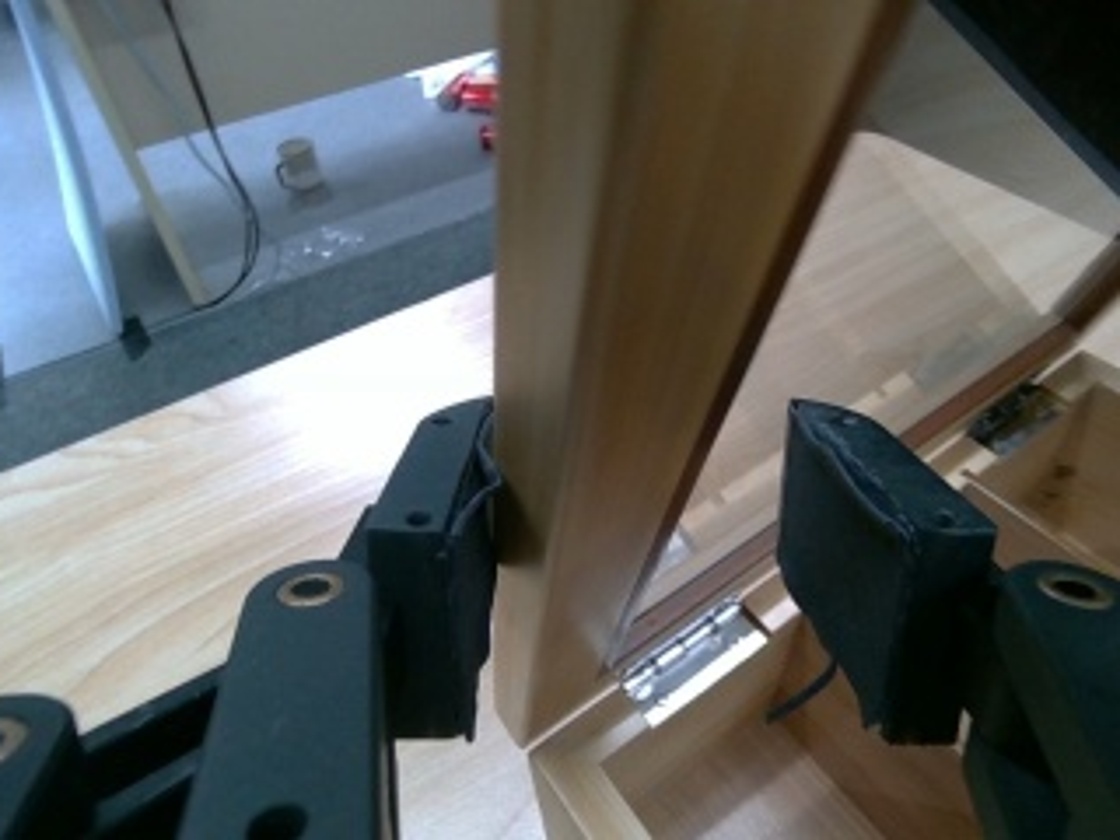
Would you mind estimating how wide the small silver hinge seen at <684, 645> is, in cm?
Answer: 1.3 cm
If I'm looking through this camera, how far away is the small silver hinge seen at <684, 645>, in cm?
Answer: 19.1 cm
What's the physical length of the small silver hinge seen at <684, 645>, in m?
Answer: 0.035 m
